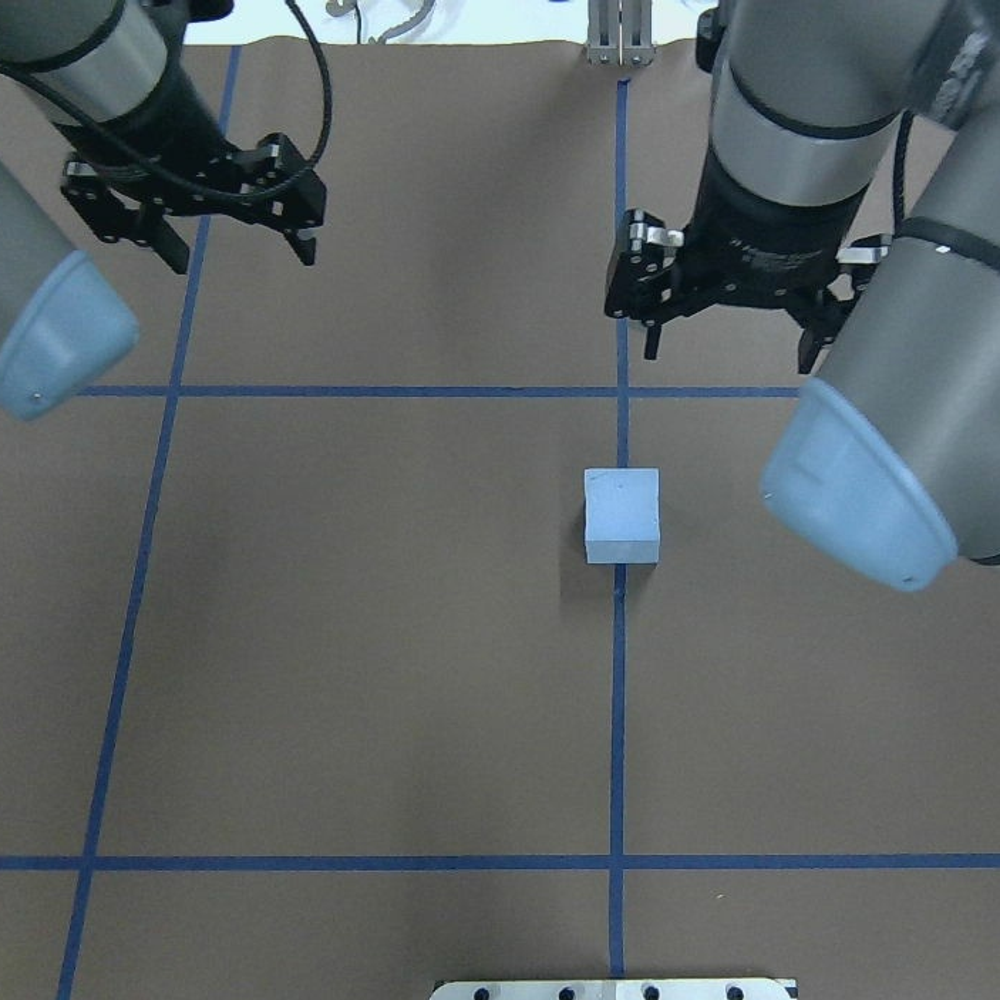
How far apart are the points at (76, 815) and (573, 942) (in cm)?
39.3
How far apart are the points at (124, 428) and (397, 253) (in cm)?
29.2
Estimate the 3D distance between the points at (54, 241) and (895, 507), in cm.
39.9
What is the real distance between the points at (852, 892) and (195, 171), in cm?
66.5
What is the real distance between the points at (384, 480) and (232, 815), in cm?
29.4
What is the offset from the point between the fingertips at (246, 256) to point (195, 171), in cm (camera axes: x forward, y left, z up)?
-12.1, -1.9, 1.8
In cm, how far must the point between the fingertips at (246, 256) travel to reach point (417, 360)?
22.9
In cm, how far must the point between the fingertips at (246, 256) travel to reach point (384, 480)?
23.5
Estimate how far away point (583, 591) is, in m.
0.830
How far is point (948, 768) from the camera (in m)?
0.788
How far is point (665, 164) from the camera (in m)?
0.988
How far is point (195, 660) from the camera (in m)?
0.807
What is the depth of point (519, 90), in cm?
102.0
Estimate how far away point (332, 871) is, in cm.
75.3
